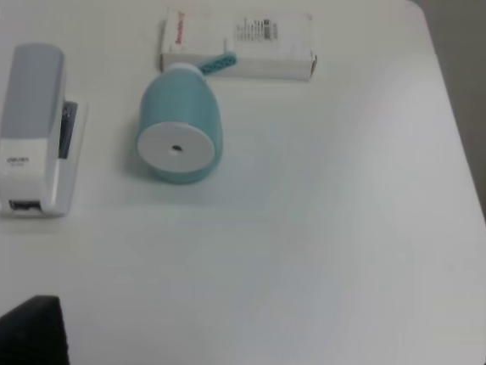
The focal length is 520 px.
How far left or right of the fingertips is the stapler located at (x=34, y=128)? Use millimeters. A rough figure will do.

171 mm left

How far must the end effector move forward until its tips are level with the pencil sharpener located at (x=178, y=128)? Use millimeters. A rough figure will do.

~275 mm

Which way and how far, horizontally and vertically, to line the fingers up with the white box located at (x=240, y=42)? Use millimeters. A rough figure will do.

20 mm left; 22 mm up

How far must the jaws travel forward to reach the level of the white box located at (x=240, y=42)? Use millimeters. A rough figure will do.

~443 mm

Robot, how far forward along the gripper's pointing direction is the stapler located at (x=34, y=128) from your fingertips? Use millimeters. A rough figure will do.

~288 mm

